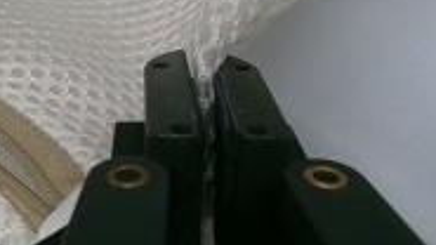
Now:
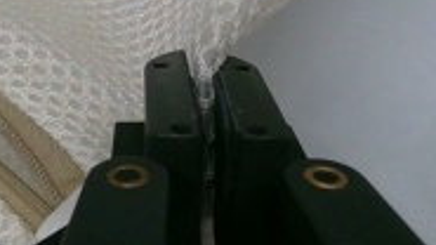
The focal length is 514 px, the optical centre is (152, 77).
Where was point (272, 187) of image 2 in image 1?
on the gripper
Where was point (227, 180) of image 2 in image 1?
on the gripper
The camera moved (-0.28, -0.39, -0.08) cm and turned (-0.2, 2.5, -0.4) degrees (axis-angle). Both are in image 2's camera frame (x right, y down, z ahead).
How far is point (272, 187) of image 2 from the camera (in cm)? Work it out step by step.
Same point in image 1: it moves with the camera, so can't triangulate
Estimated depth ~ 7.2 cm
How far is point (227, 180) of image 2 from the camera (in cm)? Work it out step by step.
Same point in image 1: it moves with the camera, so can't triangulate
Estimated depth ~ 7.5 cm
